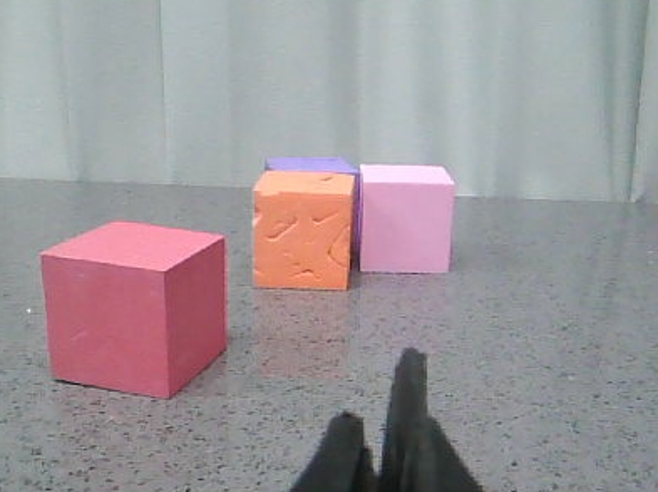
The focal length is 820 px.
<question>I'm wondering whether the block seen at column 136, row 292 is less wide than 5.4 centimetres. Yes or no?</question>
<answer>no</answer>
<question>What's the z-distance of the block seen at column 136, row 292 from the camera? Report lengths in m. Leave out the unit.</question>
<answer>0.353</answer>
